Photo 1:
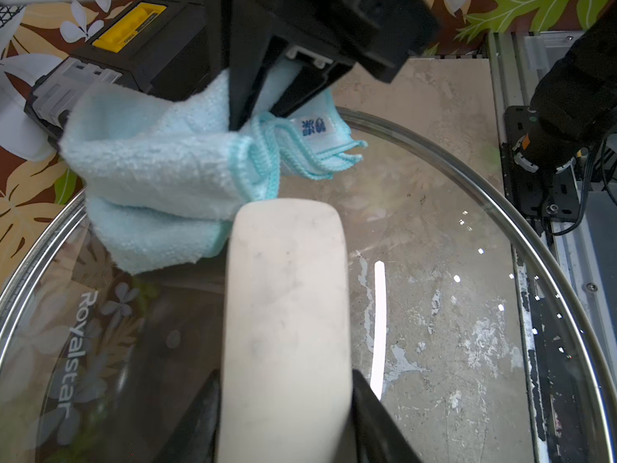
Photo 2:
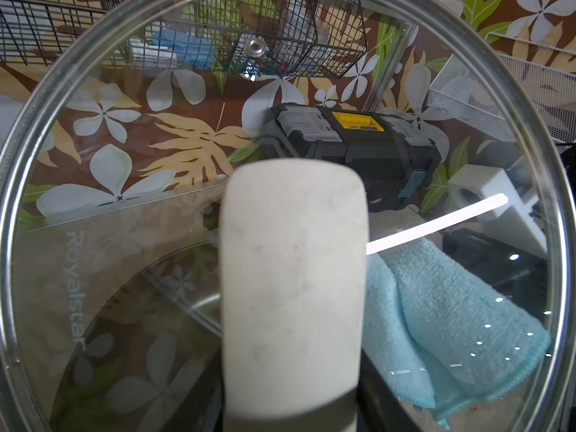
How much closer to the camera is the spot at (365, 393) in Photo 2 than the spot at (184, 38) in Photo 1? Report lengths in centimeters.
33.6 cm
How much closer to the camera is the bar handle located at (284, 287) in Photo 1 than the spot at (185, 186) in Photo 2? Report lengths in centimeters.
49.1 cm
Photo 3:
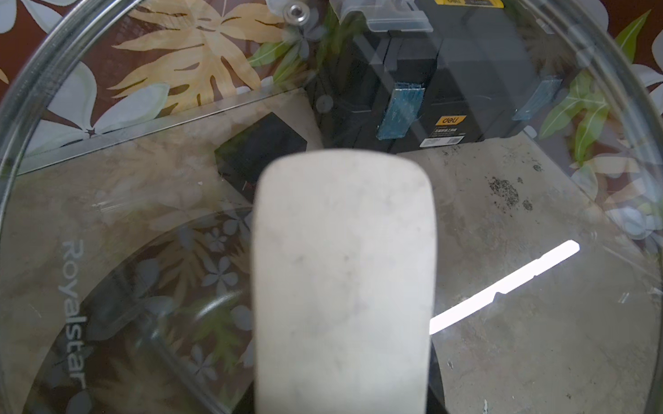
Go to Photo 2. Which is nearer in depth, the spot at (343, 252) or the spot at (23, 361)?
the spot at (343, 252)
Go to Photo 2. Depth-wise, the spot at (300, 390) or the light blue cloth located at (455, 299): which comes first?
the spot at (300, 390)
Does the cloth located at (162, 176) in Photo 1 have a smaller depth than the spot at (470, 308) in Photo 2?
yes
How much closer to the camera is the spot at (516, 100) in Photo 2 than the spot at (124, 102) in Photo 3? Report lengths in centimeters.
31.0 cm
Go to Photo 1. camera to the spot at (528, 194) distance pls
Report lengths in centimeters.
41.6 cm
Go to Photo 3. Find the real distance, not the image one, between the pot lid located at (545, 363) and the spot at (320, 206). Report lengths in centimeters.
46.8 cm
